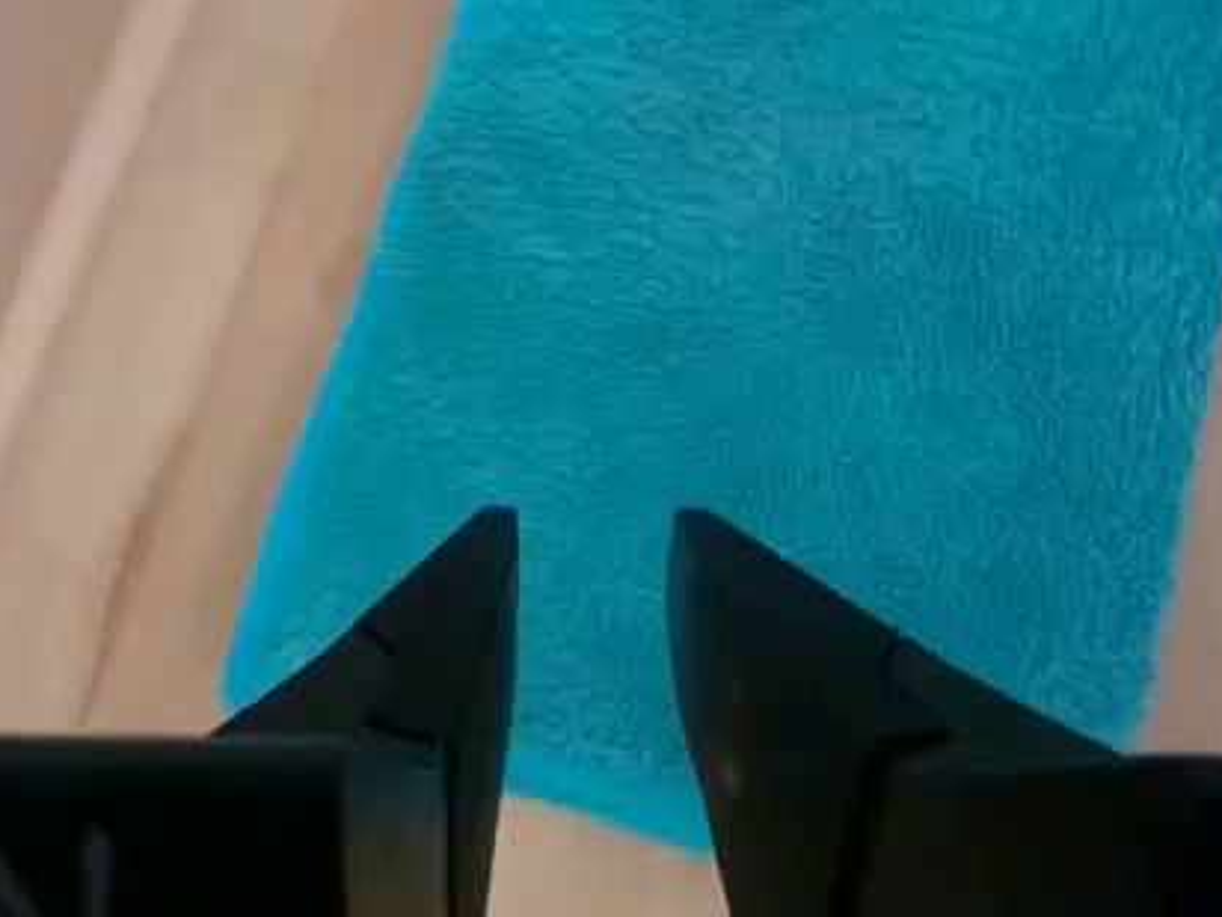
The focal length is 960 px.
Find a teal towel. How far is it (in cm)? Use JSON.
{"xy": [796, 283], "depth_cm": 17.0}
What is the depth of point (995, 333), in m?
0.17
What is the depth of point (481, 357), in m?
0.17
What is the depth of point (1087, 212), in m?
0.17
